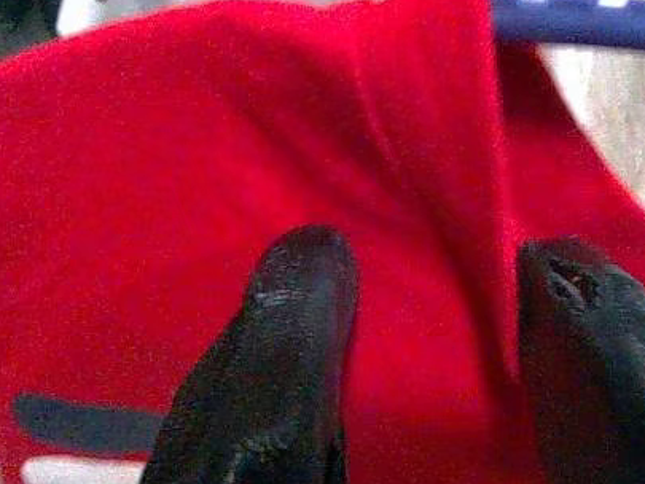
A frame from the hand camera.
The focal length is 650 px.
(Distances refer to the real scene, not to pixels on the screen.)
What distance separates the point at (469, 276) from the point at (150, 89)? Answer in a sentence.

I get 5.7 cm.

The point at (150, 89) — depth? Tell me briefly.

Estimated at 10.2 cm.

From the camera's point of view, is the point at (427, 319) more than 4 cm away?

yes

does the point at (448, 346) sit further than 4.7 cm away from the lens

yes

Estimate the extra distance from the camera to the point at (19, 382) compared with the point at (121, 89). Answer in a sentence.

My estimate is 3.8 cm.

Checking: how far is the point at (469, 276) from my camera right now? Answer in a sentence.

It's roughly 9.4 cm from the lens.

From where this photo was taken, how far away is the point at (77, 53)? Answer in a sentence.

It's roughly 10.2 cm from the lens.

